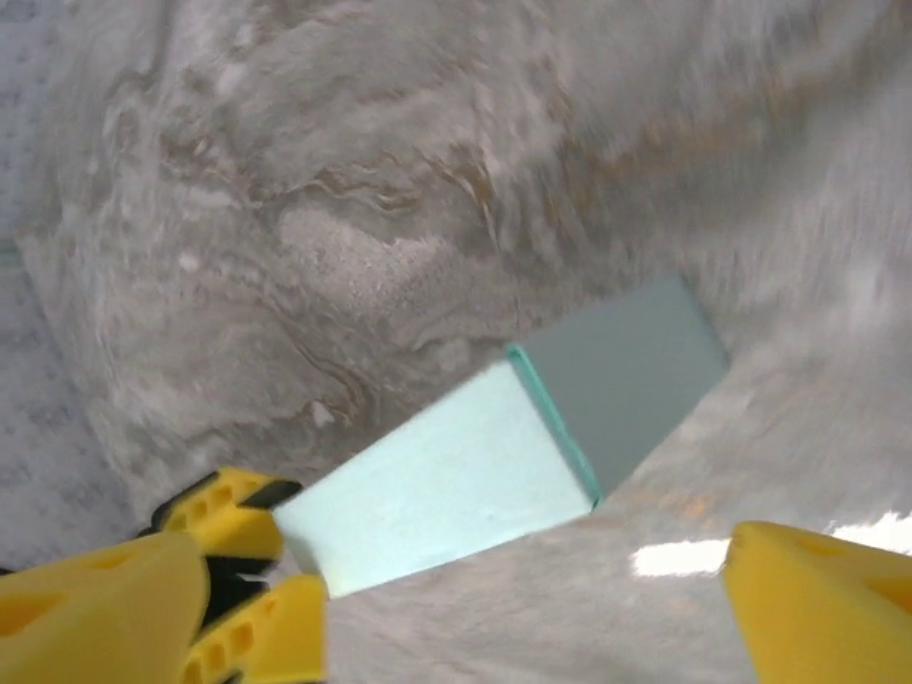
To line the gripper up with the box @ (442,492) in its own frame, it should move 0.5 centimetres to the left and 3.0 centimetres down.
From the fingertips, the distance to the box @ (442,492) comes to 6.0 centimetres.
